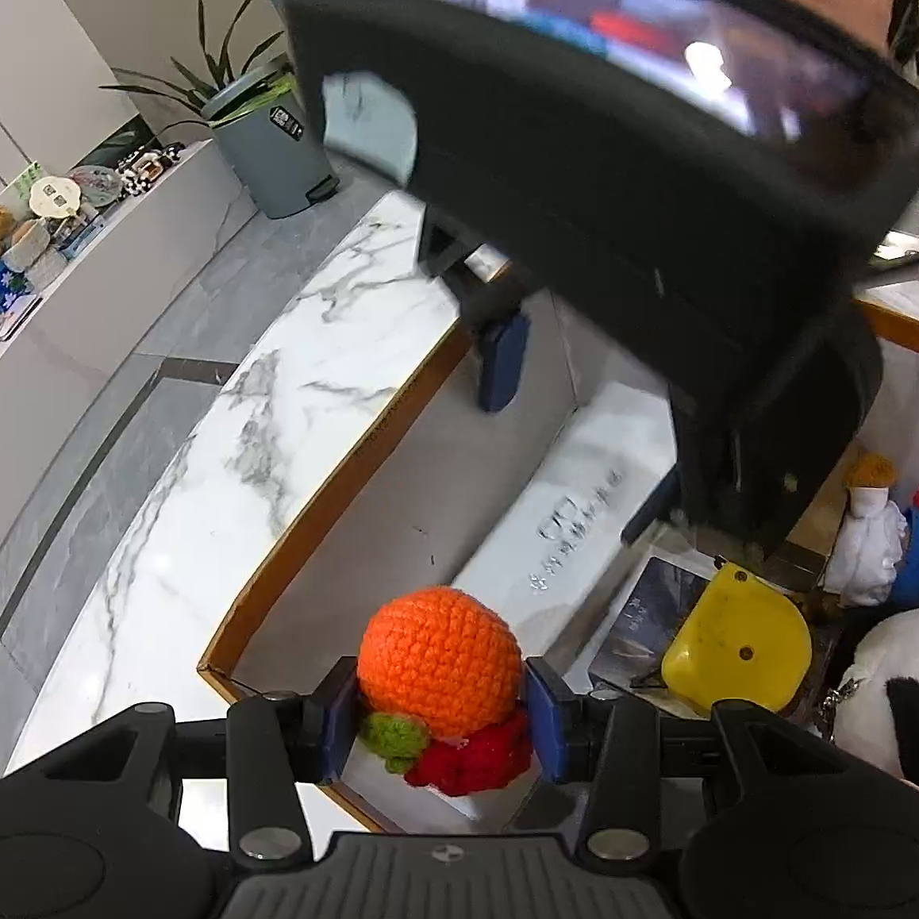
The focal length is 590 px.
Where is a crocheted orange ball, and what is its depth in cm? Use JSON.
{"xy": [437, 656], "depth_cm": 12.6}
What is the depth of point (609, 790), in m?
0.07
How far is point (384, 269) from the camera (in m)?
0.40
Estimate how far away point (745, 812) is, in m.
0.06
